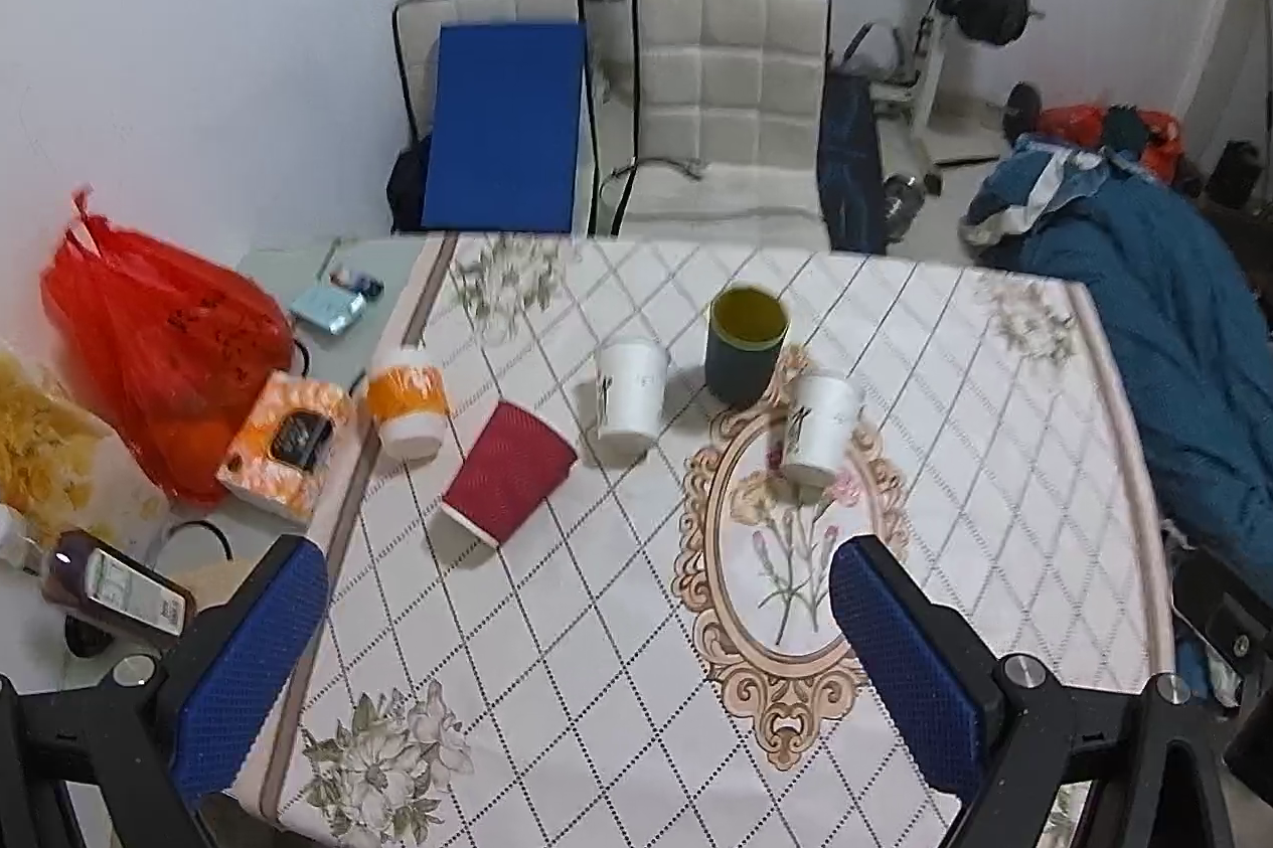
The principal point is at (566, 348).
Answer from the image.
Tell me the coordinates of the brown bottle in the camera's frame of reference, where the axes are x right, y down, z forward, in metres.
[-0.374, 0.187, 0.378]
